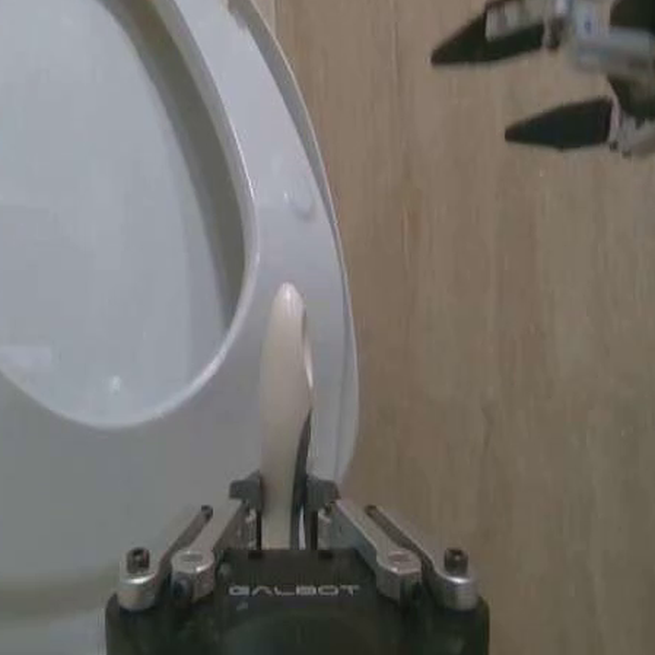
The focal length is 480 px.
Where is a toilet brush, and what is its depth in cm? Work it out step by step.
Position in the image: (285, 372)
Endpoints: (260, 415), (311, 415)
Apparent size = 311 - 260 = 51 px
Actual size ≈ 2.0 cm
Distance from the camera = focal length · actual size / apparent size = 480 · 2.0 / 51 = 18.8 cm
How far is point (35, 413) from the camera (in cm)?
20.1
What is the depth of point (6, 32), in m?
0.318
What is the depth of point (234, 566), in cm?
13.0
